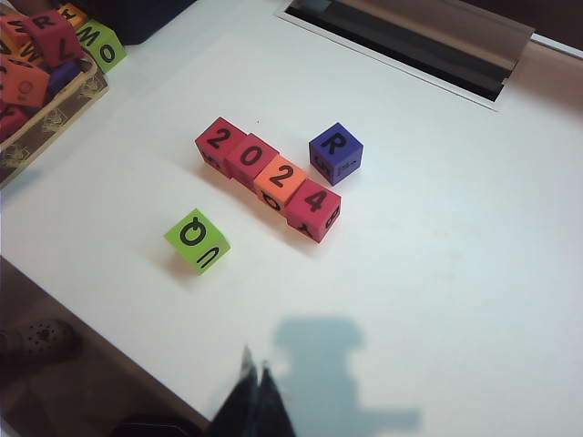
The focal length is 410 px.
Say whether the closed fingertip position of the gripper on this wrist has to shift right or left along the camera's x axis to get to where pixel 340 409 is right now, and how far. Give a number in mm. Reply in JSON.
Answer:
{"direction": "right", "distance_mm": 56}

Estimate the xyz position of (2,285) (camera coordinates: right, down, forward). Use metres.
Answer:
(-0.964, 0.224, 1.358)

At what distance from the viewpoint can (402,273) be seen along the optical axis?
0.511 metres

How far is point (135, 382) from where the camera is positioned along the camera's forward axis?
1.253 meters

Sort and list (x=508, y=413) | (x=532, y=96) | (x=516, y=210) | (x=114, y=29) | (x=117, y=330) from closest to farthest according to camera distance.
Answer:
(x=508, y=413) → (x=117, y=330) → (x=516, y=210) → (x=532, y=96) → (x=114, y=29)

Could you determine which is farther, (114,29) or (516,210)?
(114,29)

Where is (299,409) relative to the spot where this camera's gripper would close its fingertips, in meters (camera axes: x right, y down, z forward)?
(0.012, 0.173, 0.359)

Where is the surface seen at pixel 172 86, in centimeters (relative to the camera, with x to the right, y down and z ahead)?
(-19.5, -20.5, 65.4)

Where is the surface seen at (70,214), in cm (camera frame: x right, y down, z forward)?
(-31.0, -0.4, 57.0)

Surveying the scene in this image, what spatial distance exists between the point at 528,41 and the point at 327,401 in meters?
0.613

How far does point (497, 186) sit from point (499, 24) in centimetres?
24.9

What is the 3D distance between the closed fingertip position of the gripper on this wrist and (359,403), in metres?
0.402

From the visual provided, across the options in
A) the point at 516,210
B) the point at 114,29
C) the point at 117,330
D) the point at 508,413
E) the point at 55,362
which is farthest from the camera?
the point at 55,362

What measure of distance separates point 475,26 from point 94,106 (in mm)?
596

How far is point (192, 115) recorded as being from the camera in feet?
2.064

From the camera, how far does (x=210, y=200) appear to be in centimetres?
56.7

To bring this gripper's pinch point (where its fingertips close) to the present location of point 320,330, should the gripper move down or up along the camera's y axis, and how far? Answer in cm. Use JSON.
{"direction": "down", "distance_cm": 9.7}

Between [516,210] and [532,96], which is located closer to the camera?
[516,210]

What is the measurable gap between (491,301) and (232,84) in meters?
0.478

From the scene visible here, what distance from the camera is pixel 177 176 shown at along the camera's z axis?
1.922 feet

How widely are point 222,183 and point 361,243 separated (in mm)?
208

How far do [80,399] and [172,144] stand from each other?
1018mm

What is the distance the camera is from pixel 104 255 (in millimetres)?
542

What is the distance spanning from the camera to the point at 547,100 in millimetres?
604

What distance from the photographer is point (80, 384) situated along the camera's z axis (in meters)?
1.258

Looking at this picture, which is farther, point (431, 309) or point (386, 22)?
point (386, 22)

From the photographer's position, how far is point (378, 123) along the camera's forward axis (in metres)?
0.604
